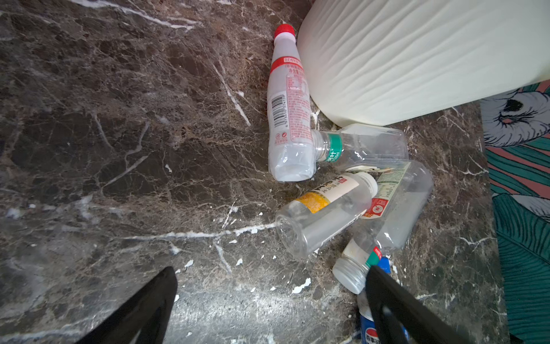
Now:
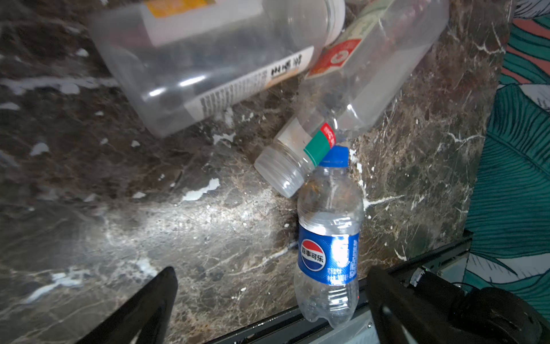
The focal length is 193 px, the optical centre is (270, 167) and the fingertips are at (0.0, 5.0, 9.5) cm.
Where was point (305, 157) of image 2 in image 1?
[365, 265]
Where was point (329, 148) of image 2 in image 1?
[379, 260]
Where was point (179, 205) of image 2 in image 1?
[290, 296]
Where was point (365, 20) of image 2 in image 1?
[386, 187]
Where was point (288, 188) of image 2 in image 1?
[358, 286]
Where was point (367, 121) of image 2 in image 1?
[400, 244]
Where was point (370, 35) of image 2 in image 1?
[393, 197]
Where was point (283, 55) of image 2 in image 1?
[354, 216]
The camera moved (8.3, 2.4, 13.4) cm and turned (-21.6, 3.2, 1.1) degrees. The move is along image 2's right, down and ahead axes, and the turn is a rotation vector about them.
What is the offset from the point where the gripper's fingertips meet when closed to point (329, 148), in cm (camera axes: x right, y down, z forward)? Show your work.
In image 1: (379, 260)
Lens distortion: small, but non-square pixels can throw off triangulation
Depth ≈ 15.3 cm
Right of the camera ≈ 4.7 cm
Down from the camera ≈ -1.3 cm
From the fingertips = (right, down, depth) − fingertips = (4.7, -1.3, 15.3) − (0.0, 5.0, 9.5) = (4.7, -6.3, 5.8) cm
Would closing now pinch that exact spot? no
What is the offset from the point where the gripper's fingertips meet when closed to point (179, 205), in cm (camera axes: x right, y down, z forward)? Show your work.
In image 1: (290, 296)
Lens distortion: small
Corrected for the turn = (290, 296) rotated by (21.6, -3.2, -1.1) degrees = (278, 208)
Disparity in x = 278 − 179 = 99 px
Pixels from centre = 278 − 270 = 8 px
Depth = (focal length × move right − pixels from centre × move ahead) ÷ disparity = (193 × 8.3 − 8 × 13.4) ÷ 99 = (1601.9 − 107.2) ÷ 99 = 1494.7 ÷ 99 = 15.1 cm
Right of the camera ≈ -7.1 cm
Down from the camera ≈ 2.8 cm
From the fingertips = (right, down, depth) − fingertips = (-7.1, 2.8, 15.1) − (0.0, 5.0, 9.5) = (-7.1, -2.2, 5.6) cm
Would closing now pinch that exact spot? no
